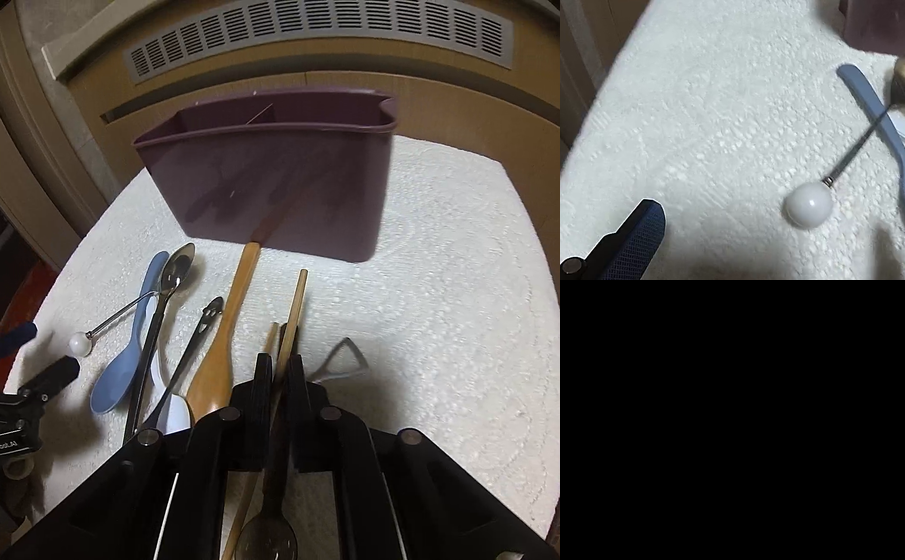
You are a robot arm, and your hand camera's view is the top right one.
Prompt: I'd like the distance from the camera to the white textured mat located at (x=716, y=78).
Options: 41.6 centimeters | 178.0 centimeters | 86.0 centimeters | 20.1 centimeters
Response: 20.1 centimeters

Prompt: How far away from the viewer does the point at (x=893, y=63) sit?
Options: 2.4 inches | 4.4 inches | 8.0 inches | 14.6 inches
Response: 8.0 inches

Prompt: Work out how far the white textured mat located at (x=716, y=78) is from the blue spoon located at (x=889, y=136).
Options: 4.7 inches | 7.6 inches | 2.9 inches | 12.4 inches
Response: 4.7 inches

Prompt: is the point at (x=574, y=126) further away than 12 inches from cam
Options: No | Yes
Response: Yes

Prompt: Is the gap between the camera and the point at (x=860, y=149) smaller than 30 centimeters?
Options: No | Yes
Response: Yes

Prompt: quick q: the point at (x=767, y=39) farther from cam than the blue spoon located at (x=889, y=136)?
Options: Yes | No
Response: Yes

